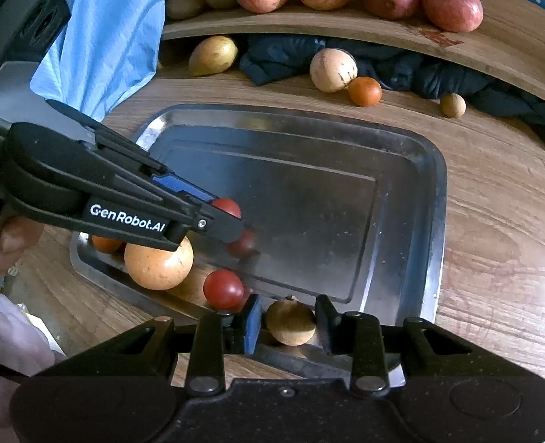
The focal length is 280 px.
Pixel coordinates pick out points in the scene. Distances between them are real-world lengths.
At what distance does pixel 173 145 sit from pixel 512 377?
30.4cm

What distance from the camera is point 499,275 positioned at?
155 mm

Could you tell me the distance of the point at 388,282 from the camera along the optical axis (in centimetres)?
17.1

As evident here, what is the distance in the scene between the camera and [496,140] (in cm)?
20.9

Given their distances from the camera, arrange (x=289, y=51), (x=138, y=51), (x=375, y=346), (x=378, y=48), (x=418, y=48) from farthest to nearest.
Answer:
(x=138, y=51)
(x=289, y=51)
(x=378, y=48)
(x=418, y=48)
(x=375, y=346)

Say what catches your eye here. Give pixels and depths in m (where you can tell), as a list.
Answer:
- small brown fruit (452, 105): 0.217 m
- shelf (512, 44)
- wooden desk (493, 207): 0.179 m
- orange (364, 91): 0.238 m
- yellow mango (212, 55): 0.299 m
- pale round fruit (333, 70): 0.236 m

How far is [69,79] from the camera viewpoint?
266 millimetres

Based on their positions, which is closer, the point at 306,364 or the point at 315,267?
the point at 306,364

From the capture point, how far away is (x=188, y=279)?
0.20 m

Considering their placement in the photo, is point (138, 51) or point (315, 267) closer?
point (315, 267)

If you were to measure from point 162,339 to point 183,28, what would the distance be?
15.25 inches

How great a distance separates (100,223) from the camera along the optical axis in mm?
79

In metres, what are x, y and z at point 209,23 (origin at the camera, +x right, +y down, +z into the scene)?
(-0.084, -0.255, 0.294)

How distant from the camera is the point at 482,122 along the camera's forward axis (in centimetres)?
22.2

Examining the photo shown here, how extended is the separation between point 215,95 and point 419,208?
254 millimetres

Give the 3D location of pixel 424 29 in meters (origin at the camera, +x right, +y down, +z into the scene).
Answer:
(0.152, -0.202, 0.213)

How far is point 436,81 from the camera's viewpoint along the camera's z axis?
22.8 centimetres

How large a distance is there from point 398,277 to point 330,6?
28.5 centimetres
